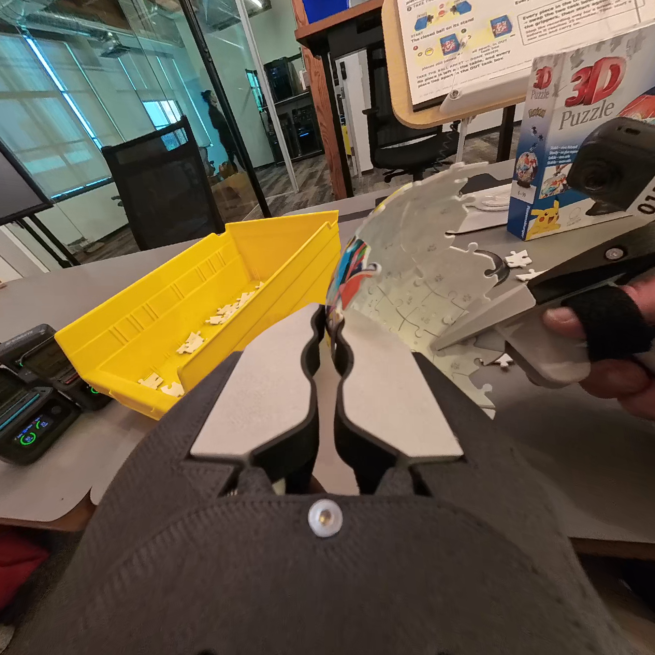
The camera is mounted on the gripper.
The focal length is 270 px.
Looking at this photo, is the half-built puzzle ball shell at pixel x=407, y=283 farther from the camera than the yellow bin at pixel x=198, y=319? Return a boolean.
False
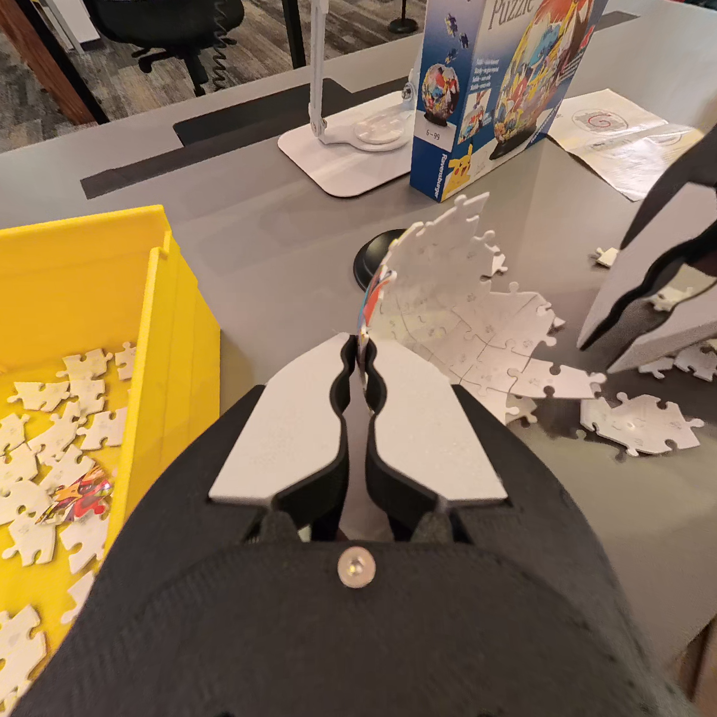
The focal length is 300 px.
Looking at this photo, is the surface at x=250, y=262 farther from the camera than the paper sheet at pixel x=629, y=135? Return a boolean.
False
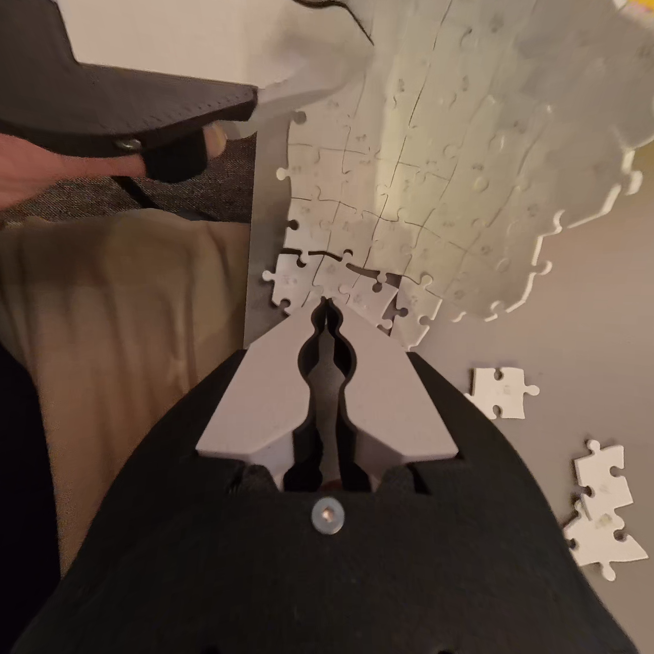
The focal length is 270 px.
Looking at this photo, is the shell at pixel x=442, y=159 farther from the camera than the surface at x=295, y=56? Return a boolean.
True
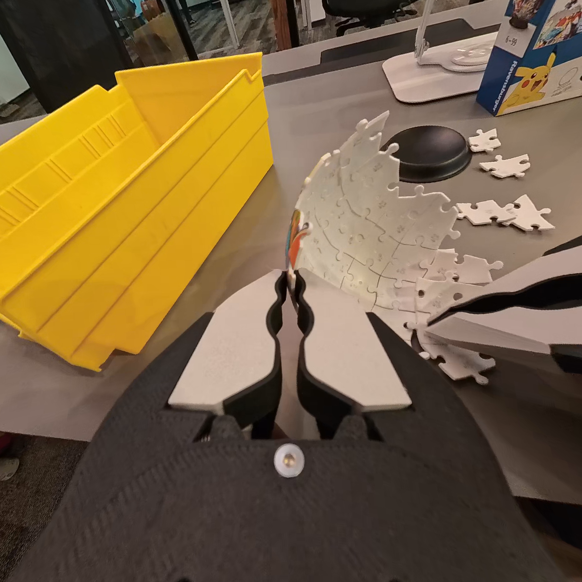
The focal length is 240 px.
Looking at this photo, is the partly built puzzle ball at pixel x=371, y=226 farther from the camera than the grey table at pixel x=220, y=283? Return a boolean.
False
